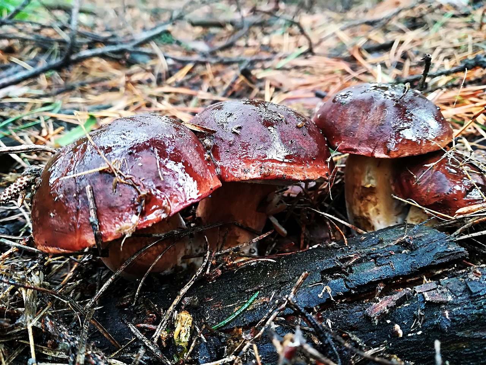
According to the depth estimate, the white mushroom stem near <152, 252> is 18 cm from the camera.
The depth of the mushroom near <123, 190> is 14 cm.
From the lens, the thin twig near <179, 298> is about 16 cm away.
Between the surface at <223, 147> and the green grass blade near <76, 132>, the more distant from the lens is the green grass blade near <76, 132>.
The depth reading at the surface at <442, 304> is 15 cm.
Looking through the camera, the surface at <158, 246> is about 18 cm away.
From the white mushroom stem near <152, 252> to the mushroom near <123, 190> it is 5 cm.
